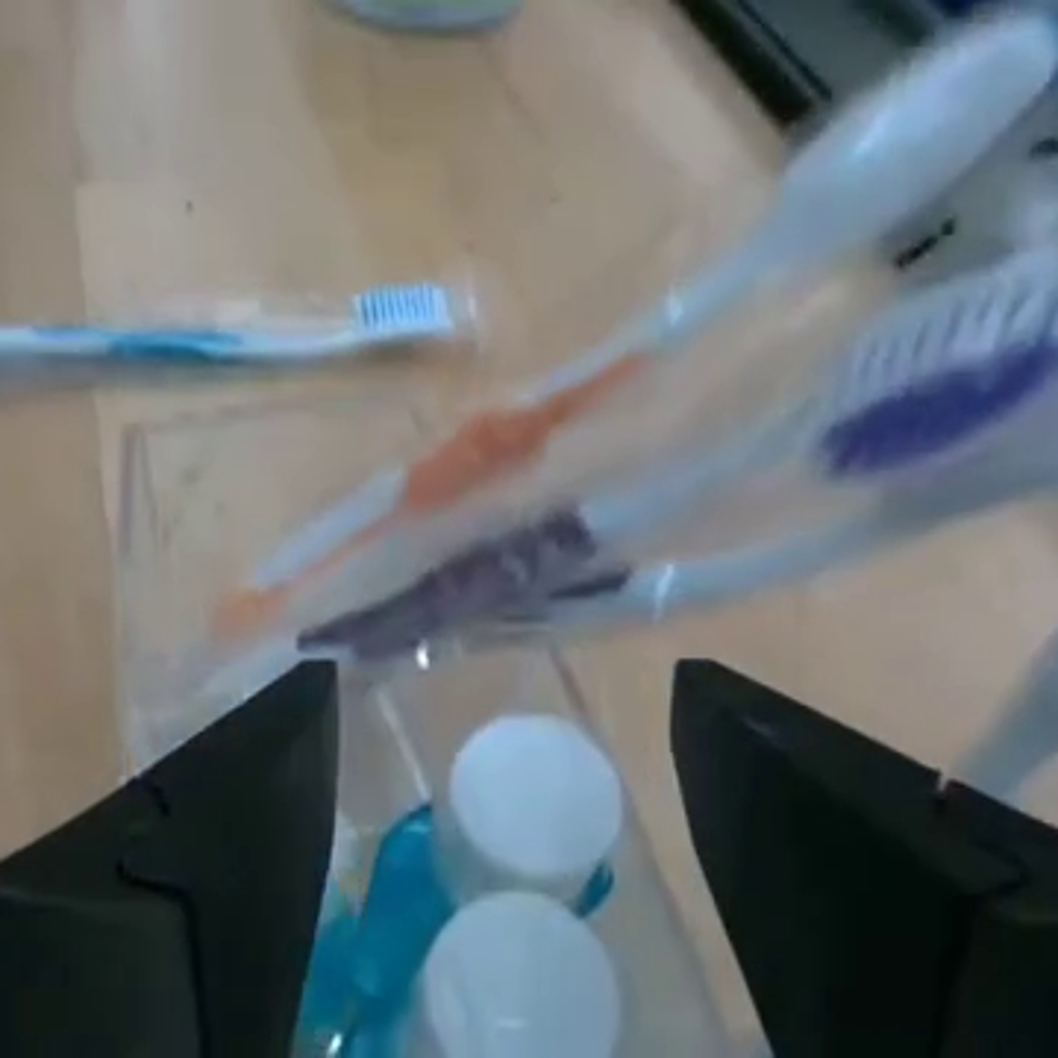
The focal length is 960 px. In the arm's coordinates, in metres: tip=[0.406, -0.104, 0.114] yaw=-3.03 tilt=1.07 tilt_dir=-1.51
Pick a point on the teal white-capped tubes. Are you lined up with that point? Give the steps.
Teal white-capped tubes: pixel (483, 865)
Where the gripper would land if lowered straight down: (481, 767)
Error right in the picture: about 0.001 m
Error up in the picture: about -0.011 m
Picture right, in the arm's axes = (cos(yaw), sin(yaw)) = (cos(-3.03), sin(-3.03)) = (-0.994, -0.111)
Picture up, in the arm's axes = (-sin(yaw), cos(yaw)) = (0.111, -0.994)
Move = error right * picture right + error up * picture up = 0.001 * (-0.994, -0.111) + (-0.011) * (0.111, -0.994) = (-0.002, 0.011) m
Goal = tip + move = (0.406, -0.104) + (-0.002, 0.011) = (0.404, -0.093) m
Length of the move = sqrt((-0.002)^2 + 0.011^2) = 0.011 m
Lined up (within 0.02 m)? 0.011 < 0.02, so yes
